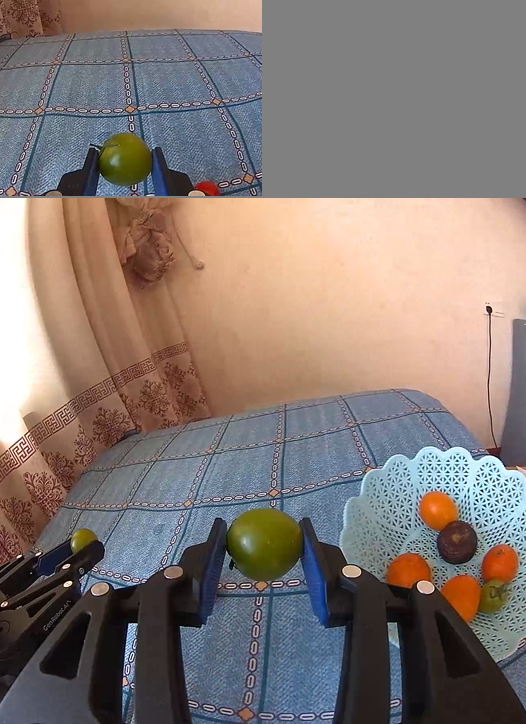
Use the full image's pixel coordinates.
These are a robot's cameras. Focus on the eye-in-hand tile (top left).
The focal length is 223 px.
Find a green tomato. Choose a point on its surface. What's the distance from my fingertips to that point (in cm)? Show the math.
Where the fingertips would meet: at (124, 155), depth ~ 13.1 cm
Green tomato: at (124, 159), depth ~ 10.8 cm
Forward = object depth - fingertip depth = 10.8 - 13.1 = -2.3 cm
Right of the fingertips ~ 0.0 cm
Down from the fingertips ~ -0.4 cm
Total distance = sqrt(forward**2 + right**2 + down**2) = sqrt((-2.3)**2 + 0.0**2 + (-0.4)**2) = 2.3 cm
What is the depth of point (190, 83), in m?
0.34
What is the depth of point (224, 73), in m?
0.36
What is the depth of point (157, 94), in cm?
31.7
